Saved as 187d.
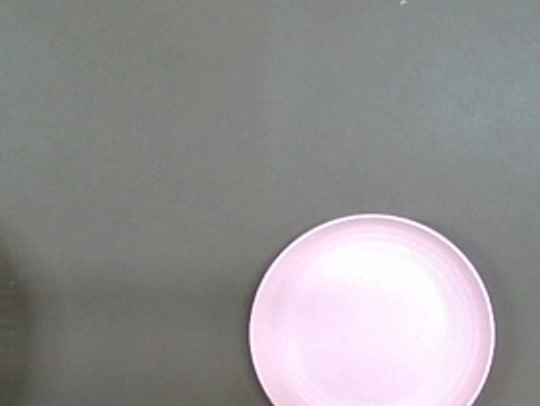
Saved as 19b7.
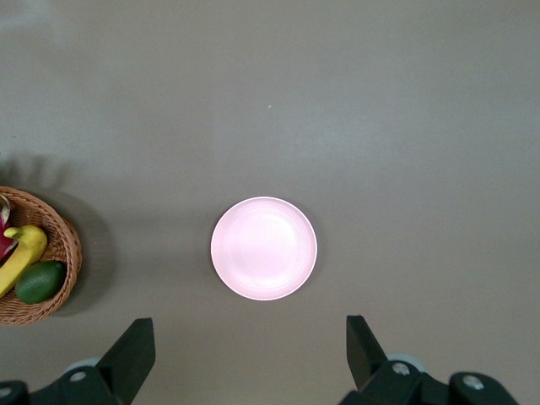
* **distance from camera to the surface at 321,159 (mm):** 613
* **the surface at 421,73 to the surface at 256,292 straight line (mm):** 510
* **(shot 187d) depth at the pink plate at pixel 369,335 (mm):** 608
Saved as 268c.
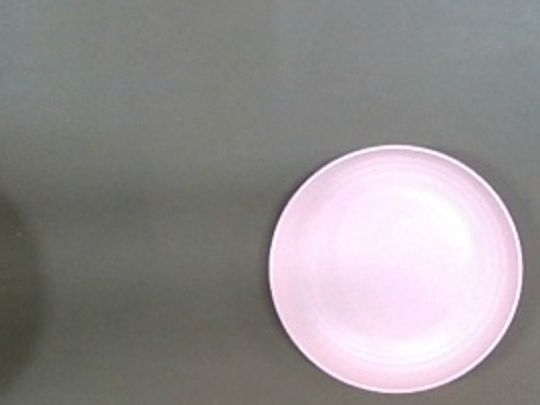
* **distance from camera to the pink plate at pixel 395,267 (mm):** 619
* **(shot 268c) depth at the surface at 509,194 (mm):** 600
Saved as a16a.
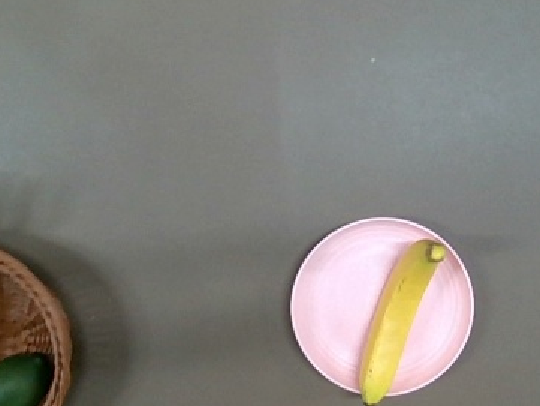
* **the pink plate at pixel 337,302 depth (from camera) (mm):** 635
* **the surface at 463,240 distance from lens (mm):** 619
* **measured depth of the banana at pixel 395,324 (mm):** 592
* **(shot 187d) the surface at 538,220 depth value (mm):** 590
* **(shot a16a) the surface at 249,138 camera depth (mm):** 639
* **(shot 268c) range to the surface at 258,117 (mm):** 628
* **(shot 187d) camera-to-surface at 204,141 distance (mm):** 633
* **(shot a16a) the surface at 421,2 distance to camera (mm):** 605
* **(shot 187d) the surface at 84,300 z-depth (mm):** 654
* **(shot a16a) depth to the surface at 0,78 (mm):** 668
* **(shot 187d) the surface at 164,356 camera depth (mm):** 645
